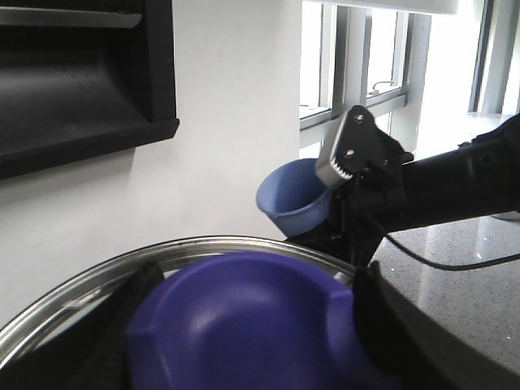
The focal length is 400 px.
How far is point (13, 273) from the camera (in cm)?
38.8
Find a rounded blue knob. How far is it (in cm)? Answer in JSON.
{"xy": [244, 318], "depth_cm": 10.4}
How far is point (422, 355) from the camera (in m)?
0.074
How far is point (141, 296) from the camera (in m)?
0.092
